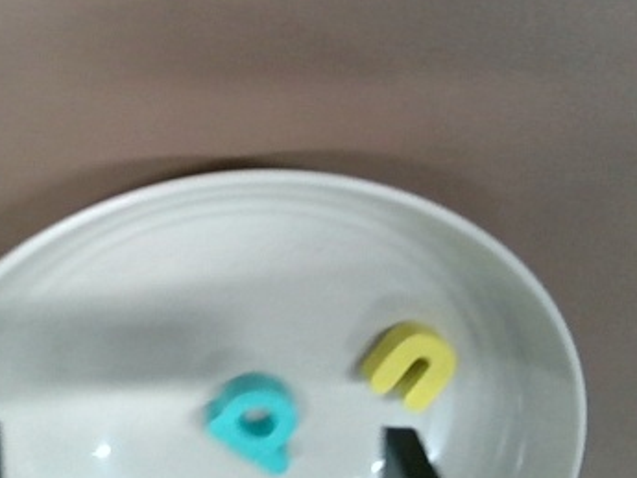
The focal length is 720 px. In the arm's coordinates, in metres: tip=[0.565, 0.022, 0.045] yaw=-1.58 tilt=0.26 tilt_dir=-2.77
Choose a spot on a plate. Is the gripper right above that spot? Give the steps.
Plate: at (98, 338)
Spot straight below the gripper: (188, 335)
Error right in the picture ≈ -0.026 m
Error up in the picture ≈ 0.002 m
Picture right, in the arm's axes = (cos(yaw), sin(yaw)) = (cos(-1.58), sin(-1.58)) = (-0.009, -1.000)
Picture up, in the arm's axes = (-sin(yaw), cos(yaw)) = (1.000, -0.009)
Move = error right · picture right + error up · picture up = -0.026 · (-0.009, -1.000) + 0.002 · (1.000, -0.009) = (0.002, 0.026) m
New position = tip + move = (0.565, 0.022) + (0.002, 0.026) = (0.567, 0.048) m
Distance to move = √(0.002² + 0.026²) = 0.026 m
Lined up (within 0.02 m)? 0.026 ≥ 0.02, so no
